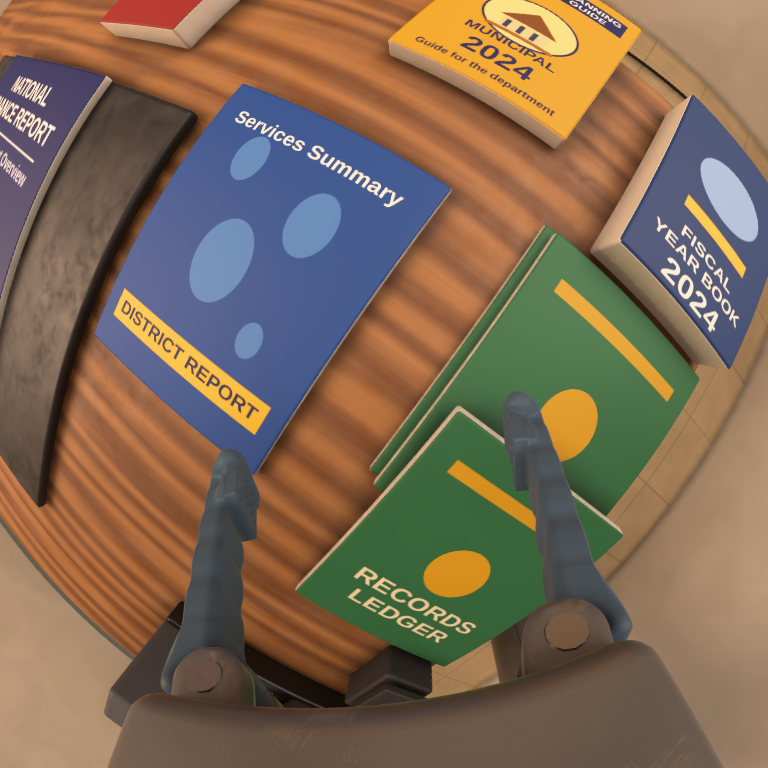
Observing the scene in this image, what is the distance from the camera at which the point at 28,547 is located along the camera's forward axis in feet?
1.419

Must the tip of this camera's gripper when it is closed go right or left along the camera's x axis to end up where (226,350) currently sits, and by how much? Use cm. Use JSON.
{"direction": "left", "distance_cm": 14.4}

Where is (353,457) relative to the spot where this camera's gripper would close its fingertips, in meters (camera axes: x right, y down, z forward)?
(-0.025, 0.038, 0.169)

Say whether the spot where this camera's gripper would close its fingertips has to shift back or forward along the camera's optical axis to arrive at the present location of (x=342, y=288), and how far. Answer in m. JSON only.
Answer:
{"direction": "forward", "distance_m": 0.133}

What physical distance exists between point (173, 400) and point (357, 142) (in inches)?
12.22

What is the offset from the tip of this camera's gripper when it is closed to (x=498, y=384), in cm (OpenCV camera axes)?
(10.1, -3.2, 12.5)

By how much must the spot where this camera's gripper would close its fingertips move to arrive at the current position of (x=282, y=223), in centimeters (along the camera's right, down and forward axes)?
(-8.7, -17.7, 12.8)

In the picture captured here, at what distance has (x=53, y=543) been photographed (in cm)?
41.6

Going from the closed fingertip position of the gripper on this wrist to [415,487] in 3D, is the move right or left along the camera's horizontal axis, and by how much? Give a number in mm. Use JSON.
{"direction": "right", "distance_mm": 31}

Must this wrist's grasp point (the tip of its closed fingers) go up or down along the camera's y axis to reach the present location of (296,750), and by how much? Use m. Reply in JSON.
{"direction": "down", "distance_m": 0.022}

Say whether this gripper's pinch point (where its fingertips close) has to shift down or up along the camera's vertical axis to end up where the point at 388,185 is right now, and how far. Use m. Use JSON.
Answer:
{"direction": "up", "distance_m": 0.206}

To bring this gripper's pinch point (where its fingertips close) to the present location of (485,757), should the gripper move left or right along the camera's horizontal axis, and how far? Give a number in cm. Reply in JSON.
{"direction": "right", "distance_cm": 1.8}

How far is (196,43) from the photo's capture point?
27.8 cm

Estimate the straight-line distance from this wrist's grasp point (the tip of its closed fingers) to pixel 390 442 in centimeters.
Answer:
15.6

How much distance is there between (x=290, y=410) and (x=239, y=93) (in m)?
0.340

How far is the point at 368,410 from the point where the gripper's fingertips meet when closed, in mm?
161

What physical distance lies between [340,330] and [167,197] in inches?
9.49

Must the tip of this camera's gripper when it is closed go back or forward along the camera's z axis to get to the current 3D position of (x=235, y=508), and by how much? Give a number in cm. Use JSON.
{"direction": "back", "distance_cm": 3.8}

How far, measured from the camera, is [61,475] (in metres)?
0.386

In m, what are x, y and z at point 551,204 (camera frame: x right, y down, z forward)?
(0.158, -0.169, 0.292)
